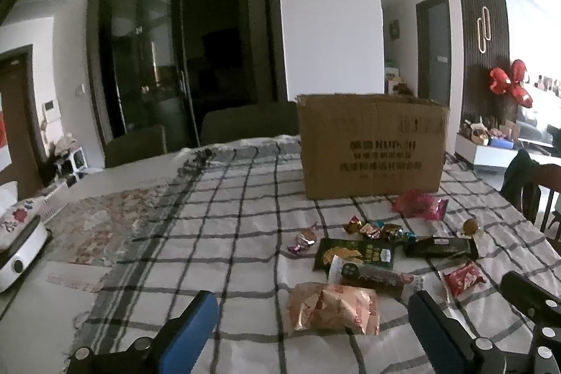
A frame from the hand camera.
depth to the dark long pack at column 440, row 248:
26.0 centimeters
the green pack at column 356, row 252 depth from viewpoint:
26.7 centimeters
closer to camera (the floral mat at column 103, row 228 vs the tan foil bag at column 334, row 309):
the tan foil bag
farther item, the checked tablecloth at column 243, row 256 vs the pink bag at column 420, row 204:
the pink bag
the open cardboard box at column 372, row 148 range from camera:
33.9 centimeters
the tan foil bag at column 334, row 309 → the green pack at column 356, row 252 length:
9.8 centimeters
